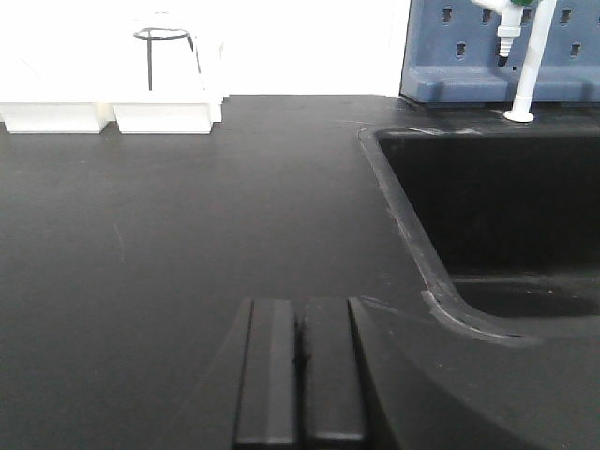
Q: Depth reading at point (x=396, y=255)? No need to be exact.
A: 42 centimeters
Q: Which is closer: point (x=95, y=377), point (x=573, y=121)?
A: point (x=95, y=377)
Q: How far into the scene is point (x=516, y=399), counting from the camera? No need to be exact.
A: 29 centimeters
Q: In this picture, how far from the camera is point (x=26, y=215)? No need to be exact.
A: 46 centimeters
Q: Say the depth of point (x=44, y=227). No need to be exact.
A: 45 centimeters
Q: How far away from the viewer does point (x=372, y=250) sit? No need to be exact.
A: 43 centimeters
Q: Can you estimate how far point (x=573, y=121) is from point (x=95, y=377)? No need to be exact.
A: 76 centimeters
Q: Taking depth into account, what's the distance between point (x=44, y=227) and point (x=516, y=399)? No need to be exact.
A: 42 centimeters
